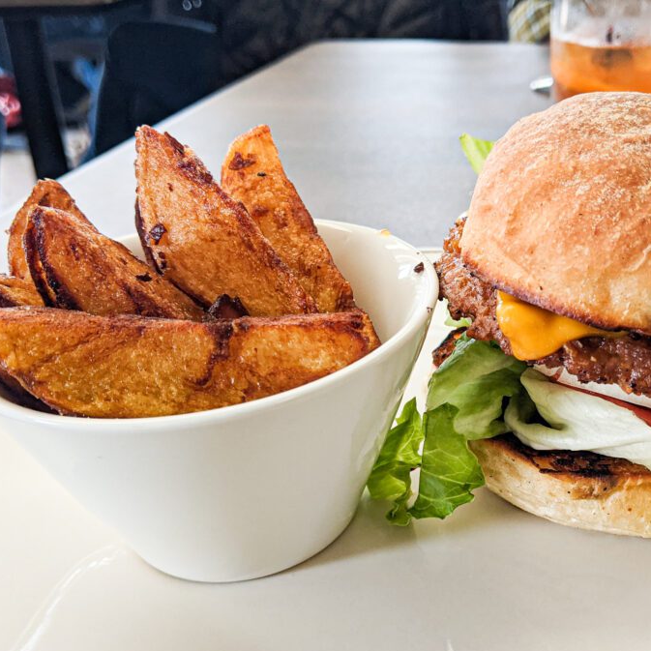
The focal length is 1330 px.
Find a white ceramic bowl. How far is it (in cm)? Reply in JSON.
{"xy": [247, 446], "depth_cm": 31.3}
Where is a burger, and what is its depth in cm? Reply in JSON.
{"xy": [642, 323], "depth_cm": 34.1}
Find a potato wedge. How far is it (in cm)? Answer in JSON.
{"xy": [166, 358], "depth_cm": 30.2}
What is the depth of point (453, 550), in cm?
35.8
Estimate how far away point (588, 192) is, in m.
0.344
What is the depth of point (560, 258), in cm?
34.3
